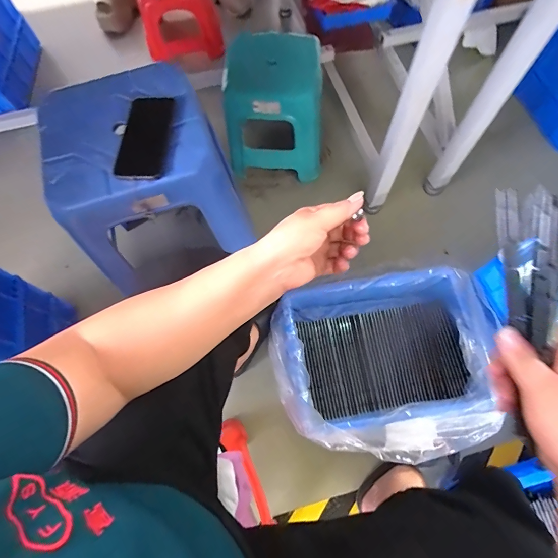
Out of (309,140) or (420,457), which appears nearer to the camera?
(420,457)

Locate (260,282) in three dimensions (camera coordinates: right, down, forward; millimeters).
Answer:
(-19, 4, 332)

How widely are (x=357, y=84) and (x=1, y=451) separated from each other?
4.126 ft

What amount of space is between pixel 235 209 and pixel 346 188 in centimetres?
56.6

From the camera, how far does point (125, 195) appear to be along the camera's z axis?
510 millimetres

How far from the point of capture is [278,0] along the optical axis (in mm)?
1194

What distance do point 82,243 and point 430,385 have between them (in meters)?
0.744

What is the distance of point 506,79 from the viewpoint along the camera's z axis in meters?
0.662

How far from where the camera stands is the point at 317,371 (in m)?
0.768

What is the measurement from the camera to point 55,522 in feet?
0.638

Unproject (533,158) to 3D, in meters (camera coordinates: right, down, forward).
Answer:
(0.689, -0.328, 0.894)

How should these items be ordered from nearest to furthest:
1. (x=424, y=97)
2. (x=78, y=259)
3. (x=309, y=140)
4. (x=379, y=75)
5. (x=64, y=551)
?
1. (x=64, y=551)
2. (x=424, y=97)
3. (x=309, y=140)
4. (x=78, y=259)
5. (x=379, y=75)

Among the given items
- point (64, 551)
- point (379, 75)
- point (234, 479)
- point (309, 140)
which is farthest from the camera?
point (379, 75)

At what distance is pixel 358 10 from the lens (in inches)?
38.77

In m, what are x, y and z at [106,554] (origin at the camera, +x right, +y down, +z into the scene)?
(-0.103, 0.164, 0.197)

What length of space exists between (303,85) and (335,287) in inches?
18.76

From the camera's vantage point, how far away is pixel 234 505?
1.625 feet

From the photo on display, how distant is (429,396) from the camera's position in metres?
0.714

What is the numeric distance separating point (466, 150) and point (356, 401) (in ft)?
2.176

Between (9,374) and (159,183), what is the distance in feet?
1.130

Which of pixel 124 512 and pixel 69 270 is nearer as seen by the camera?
pixel 124 512

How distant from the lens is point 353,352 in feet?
2.604

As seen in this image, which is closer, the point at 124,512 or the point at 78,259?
the point at 124,512
